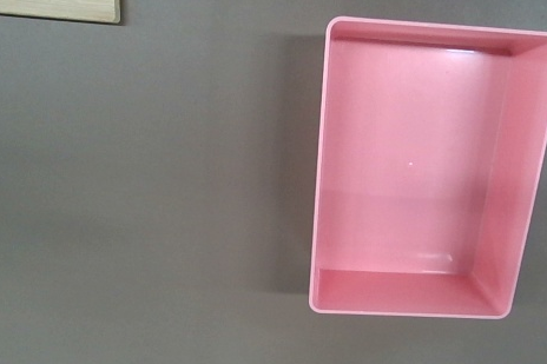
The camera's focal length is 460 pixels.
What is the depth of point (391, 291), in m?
0.579
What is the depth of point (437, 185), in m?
0.591
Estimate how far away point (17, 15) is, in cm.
51.1
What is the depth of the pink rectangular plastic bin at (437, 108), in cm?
52.7
